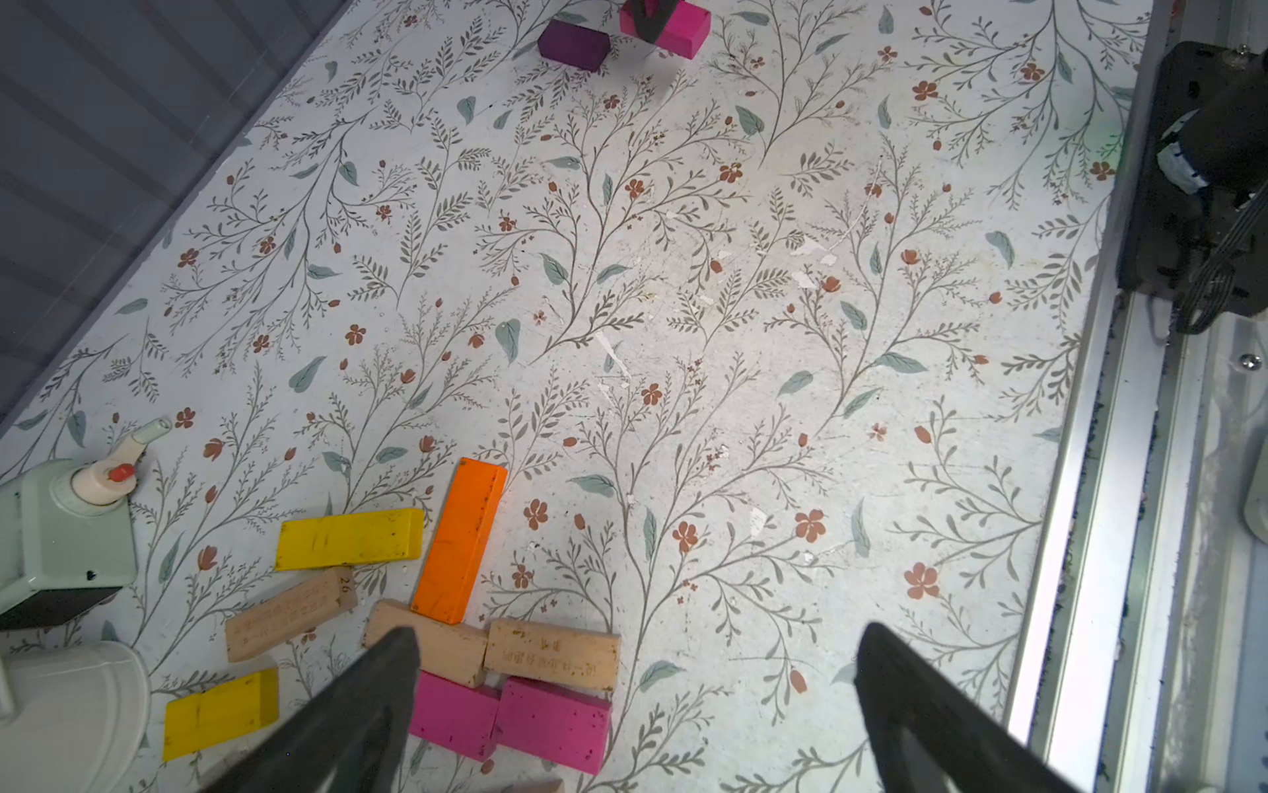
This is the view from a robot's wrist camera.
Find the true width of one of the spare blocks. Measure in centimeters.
around 3.2 centimeters
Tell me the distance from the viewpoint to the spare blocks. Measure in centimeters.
around 27.2 centimeters
